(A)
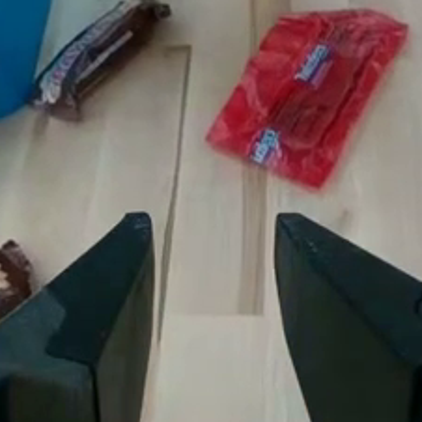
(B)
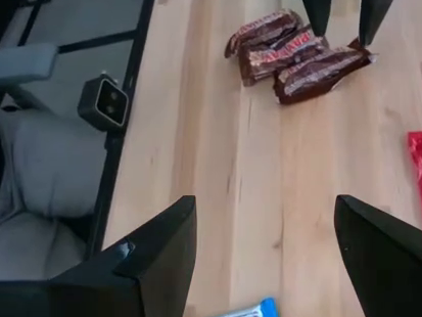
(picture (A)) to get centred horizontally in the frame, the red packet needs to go left.
